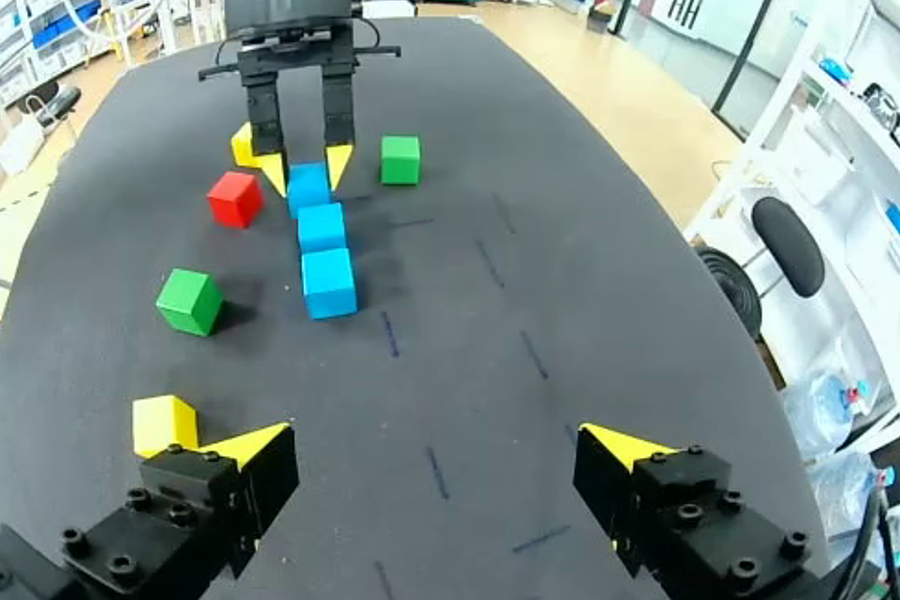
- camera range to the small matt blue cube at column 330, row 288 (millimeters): 216
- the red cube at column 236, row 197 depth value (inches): 10
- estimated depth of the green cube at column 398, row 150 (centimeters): 30
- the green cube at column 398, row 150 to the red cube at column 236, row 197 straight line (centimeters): 13
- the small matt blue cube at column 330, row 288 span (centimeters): 4
